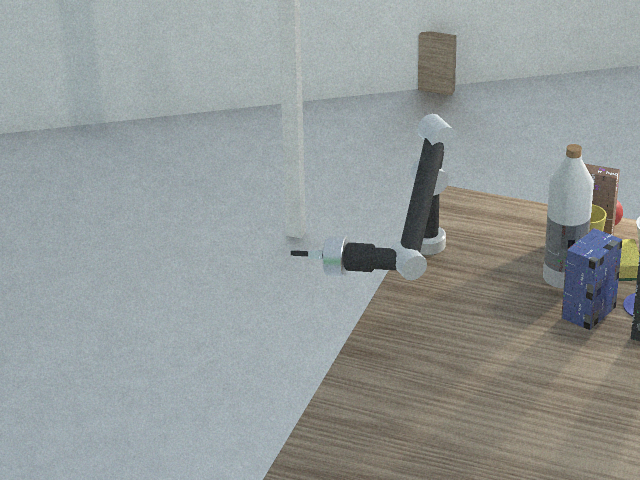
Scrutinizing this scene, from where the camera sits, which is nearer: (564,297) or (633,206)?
(564,297)

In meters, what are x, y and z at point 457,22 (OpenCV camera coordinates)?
(0.491, -0.776, 5.975)

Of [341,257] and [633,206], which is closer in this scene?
[341,257]

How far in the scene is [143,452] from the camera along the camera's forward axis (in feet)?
14.623

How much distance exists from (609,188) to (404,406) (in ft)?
2.311

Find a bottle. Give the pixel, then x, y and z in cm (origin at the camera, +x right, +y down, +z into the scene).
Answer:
(566, 213), at (49.3, -5.3, 334.8)

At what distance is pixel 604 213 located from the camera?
3483 mm

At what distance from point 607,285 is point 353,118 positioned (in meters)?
2.694

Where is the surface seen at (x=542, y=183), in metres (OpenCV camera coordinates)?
(0.736, -0.187, 5.541)

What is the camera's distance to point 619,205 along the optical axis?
360.7 cm

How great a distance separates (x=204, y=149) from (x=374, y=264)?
8.124 feet

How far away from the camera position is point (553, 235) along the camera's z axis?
3.393 meters

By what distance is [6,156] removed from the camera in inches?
226.34

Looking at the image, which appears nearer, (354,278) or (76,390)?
(76,390)

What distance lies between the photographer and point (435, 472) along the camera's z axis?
9.806 feet

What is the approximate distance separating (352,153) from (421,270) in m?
2.394

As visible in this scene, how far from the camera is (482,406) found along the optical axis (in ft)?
10.300

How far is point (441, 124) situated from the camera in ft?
11.190
